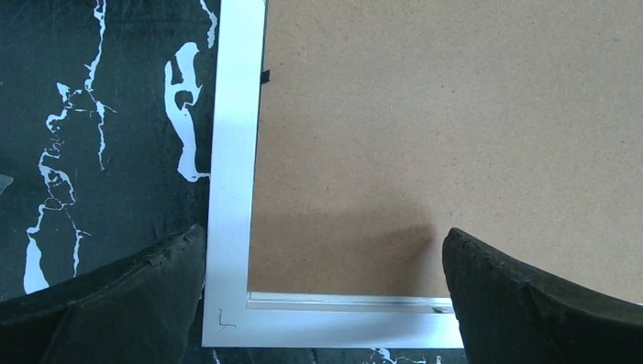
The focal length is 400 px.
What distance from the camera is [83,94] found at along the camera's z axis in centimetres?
14.6

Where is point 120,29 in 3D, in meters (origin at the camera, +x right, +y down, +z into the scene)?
(-0.073, -0.056, 0.146)

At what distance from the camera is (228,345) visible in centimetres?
15.7

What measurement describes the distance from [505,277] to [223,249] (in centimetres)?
10.0

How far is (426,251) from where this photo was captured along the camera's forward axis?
6.40 inches

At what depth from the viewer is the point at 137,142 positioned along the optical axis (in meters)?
0.150

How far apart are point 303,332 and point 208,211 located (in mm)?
62

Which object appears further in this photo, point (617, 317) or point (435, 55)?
point (435, 55)

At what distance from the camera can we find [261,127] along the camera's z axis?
15.1cm

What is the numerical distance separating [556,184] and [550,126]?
0.024 metres

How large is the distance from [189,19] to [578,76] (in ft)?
0.515

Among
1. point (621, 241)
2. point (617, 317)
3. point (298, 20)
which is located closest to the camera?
point (617, 317)

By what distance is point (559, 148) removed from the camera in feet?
0.533

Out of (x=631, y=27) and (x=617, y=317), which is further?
(x=631, y=27)

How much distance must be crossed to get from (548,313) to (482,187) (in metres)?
0.090

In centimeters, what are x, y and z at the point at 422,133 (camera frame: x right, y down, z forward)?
(4.0, -1.9, 15.7)

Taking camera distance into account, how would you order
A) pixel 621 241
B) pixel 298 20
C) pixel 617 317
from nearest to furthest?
1. pixel 617 317
2. pixel 298 20
3. pixel 621 241

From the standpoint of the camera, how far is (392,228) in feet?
0.524

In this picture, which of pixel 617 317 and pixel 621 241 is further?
pixel 621 241

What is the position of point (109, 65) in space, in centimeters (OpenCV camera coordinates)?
(-7.8, -4.3, 14.7)

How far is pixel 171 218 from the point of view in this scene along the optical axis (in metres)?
0.154

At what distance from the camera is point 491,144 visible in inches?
6.29

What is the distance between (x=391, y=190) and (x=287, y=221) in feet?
0.141
